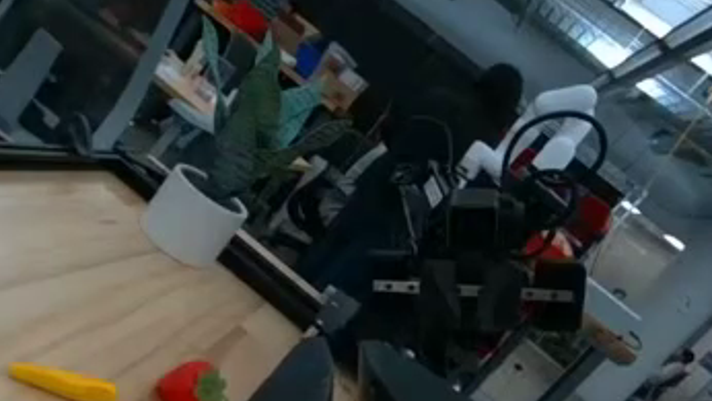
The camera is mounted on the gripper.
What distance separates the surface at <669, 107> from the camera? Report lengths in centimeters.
478.3 cm
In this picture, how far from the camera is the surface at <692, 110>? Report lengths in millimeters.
4782 mm
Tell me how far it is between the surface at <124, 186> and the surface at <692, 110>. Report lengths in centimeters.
476.5 cm
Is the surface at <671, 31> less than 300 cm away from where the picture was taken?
no
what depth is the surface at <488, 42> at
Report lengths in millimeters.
4808 mm
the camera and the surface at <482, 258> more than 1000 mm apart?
no
